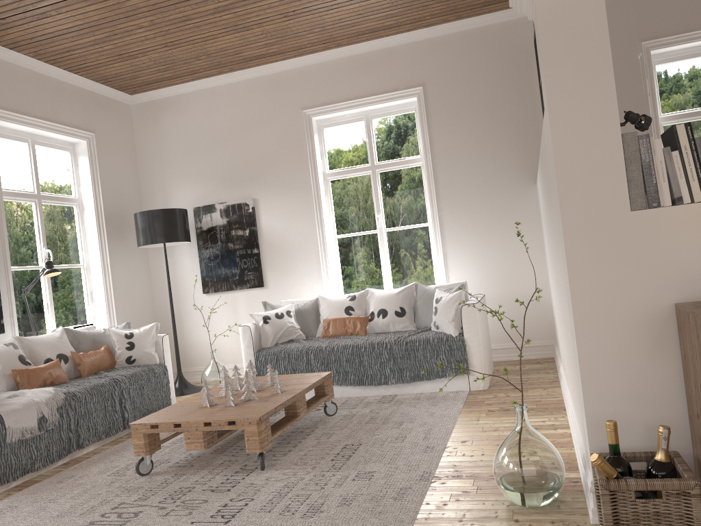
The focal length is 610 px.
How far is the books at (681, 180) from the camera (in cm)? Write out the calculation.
Edges: (674, 150), (687, 203)
Real size ≈ 19.1 cm
Apparent size = √((687 − 674)² + (203 − 150)²) = 55 px
Distance = focal length × real size ÷ apparent size = 610 × 19.1 ÷ 55 = 211.8 cm
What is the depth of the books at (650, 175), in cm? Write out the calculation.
Edges: (642, 134), (654, 208)
Real size ≈ 26.7 cm
Apparent size = √((654 − 642)² + (208 − 134)²) = 75 px
Distance = focal length × real size ÷ apparent size = 610 × 26.7 ÷ 75 = 217.2 cm
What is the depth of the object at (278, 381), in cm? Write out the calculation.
Edges: (275, 370), (277, 393)
Real size ≈ 13.8 cm
Apparent size = √((277 − 275)² + (393 − 370)²) = 23 px
Distance = focal length × real size ÷ apparent size = 610 × 13.8 ÷ 23 = 366.0 cm
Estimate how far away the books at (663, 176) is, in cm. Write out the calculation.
Edges: (656, 138), (667, 206)
Real size ≈ 24.9 cm
Apparent size = √((667 − 656)² + (206 − 138)²) = 69 px
Distance = focal length × real size ÷ apparent size = 610 × 24.9 ÷ 69 = 220.1 cm
